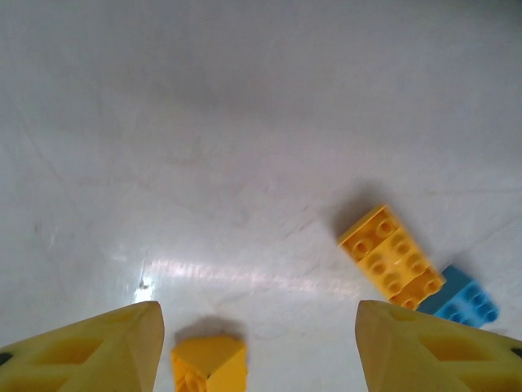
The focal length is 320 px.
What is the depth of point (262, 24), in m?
0.15
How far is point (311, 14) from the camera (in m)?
0.15
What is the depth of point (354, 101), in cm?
16.6
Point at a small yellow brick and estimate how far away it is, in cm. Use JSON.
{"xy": [208, 367], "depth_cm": 16.8}
